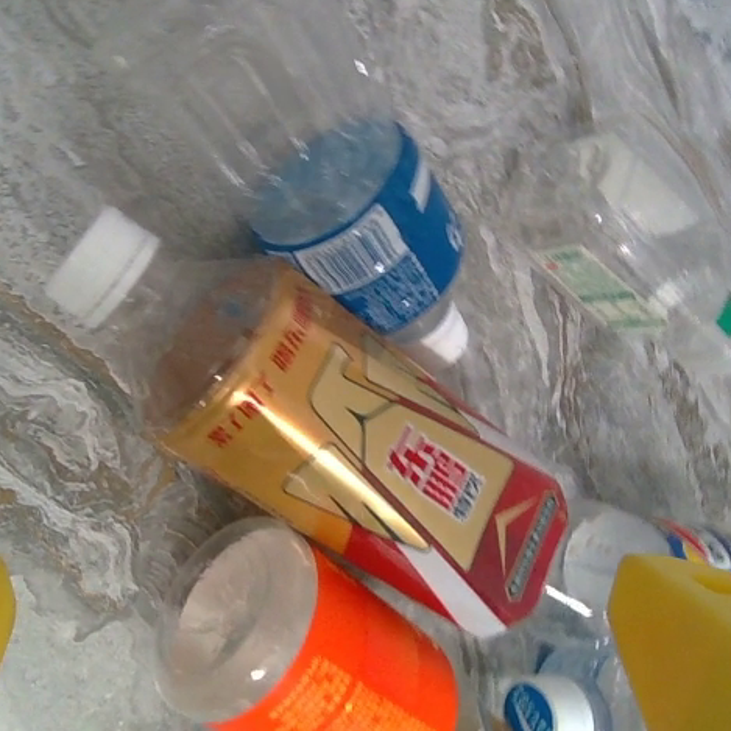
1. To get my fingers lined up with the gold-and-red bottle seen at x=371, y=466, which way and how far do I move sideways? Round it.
right by 2 cm
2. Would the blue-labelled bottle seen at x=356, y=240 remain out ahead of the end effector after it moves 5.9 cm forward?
yes
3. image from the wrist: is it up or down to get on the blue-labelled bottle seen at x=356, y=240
up
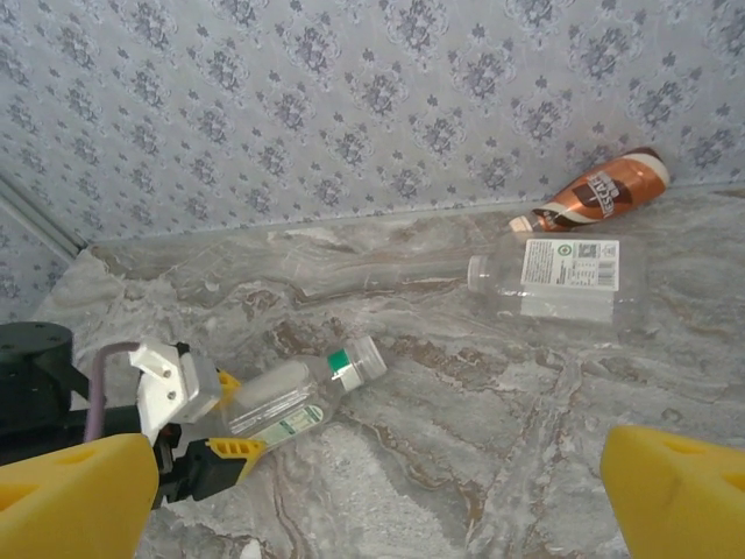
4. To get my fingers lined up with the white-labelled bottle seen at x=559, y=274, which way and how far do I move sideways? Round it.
right by 18 cm
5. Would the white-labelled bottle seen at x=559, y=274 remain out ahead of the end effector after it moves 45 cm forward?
no
